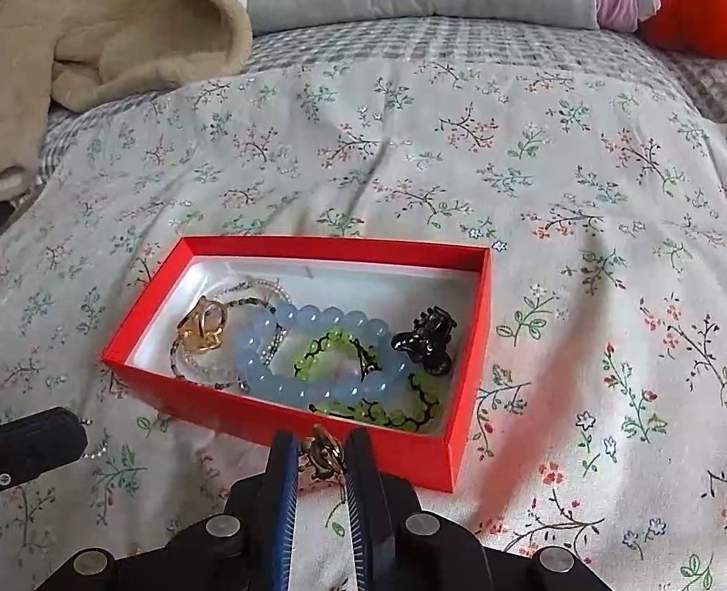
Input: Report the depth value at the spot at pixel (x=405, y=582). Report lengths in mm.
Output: Around 67 millimeters
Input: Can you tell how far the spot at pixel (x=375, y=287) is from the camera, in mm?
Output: Around 211 millimeters
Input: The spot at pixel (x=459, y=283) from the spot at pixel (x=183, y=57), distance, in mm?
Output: Around 584 millimeters
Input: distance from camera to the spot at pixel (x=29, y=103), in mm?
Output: Around 658 millimeters
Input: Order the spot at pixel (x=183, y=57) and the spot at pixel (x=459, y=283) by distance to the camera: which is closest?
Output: The spot at pixel (x=459, y=283)
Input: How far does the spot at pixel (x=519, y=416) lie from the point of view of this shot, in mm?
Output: Around 195 millimeters
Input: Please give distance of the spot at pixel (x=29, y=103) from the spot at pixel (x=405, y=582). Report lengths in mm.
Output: Around 1033 millimeters
